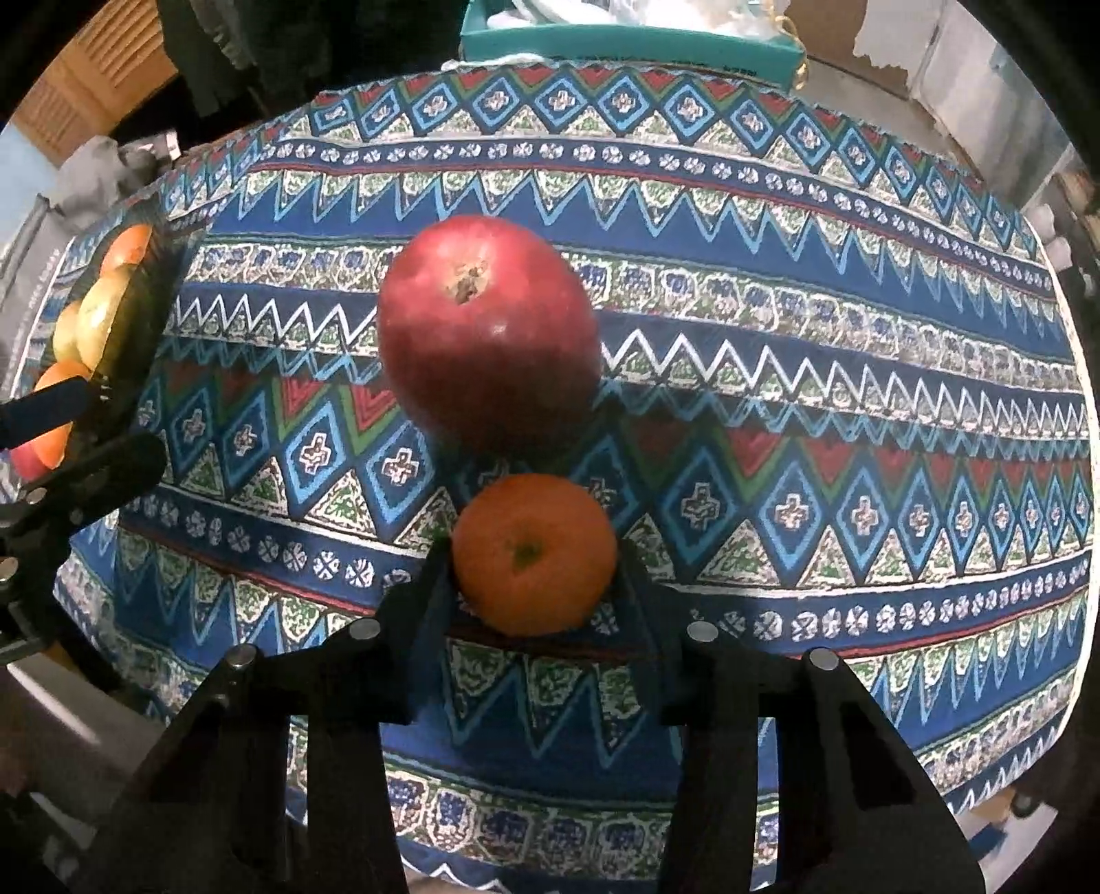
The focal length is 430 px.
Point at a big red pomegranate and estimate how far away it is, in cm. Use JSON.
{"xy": [489, 331], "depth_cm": 10.0}
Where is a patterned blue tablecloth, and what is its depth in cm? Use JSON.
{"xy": [826, 413], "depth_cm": 14.0}
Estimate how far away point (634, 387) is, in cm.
15.2
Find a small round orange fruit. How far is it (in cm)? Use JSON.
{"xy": [533, 554], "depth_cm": 9.4}
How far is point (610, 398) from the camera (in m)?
0.151
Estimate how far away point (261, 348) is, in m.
0.159
